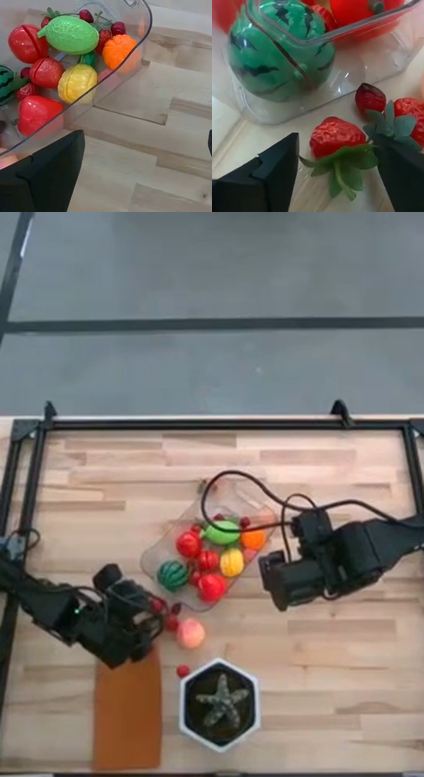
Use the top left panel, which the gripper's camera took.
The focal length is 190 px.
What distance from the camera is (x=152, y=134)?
269mm

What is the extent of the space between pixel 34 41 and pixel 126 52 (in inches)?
4.98

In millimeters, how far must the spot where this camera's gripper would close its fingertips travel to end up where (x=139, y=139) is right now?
170

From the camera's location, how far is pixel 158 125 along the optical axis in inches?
10.55

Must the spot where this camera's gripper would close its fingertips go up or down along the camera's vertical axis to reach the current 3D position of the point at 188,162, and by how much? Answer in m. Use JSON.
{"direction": "down", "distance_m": 0.060}

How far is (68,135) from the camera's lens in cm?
10.0

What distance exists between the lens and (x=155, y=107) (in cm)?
27.2

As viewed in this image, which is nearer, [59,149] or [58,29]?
[59,149]

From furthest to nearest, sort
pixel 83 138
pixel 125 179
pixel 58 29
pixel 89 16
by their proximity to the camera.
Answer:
pixel 89 16
pixel 125 179
pixel 58 29
pixel 83 138

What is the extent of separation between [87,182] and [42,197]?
9.05 inches

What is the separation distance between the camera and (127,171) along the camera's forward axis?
27.1cm

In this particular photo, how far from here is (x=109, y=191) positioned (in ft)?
0.901

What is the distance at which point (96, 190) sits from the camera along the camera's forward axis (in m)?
0.279

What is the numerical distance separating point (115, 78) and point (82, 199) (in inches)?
7.23

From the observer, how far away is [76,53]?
26.1cm

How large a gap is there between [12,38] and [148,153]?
9.61 inches

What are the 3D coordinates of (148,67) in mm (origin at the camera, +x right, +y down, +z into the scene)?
(63, -57, 280)

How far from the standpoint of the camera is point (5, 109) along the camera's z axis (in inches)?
12.93

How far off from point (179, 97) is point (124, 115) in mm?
84

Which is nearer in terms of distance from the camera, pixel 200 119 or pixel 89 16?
pixel 200 119

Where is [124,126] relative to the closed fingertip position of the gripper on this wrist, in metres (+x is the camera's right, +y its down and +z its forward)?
(0.000, 0.011, 0.174)

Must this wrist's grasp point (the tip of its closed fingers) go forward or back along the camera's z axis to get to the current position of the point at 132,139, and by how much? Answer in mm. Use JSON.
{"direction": "forward", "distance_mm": 168}

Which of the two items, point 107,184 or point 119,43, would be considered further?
point 107,184

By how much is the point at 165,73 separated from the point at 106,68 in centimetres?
8.7

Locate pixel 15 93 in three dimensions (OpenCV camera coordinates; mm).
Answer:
(-127, -18, 293)

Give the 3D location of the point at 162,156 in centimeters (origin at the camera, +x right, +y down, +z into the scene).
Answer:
(7.9, 7.1, 26.2)

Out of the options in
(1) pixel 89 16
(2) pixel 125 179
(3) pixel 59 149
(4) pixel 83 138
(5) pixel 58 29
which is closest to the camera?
(3) pixel 59 149
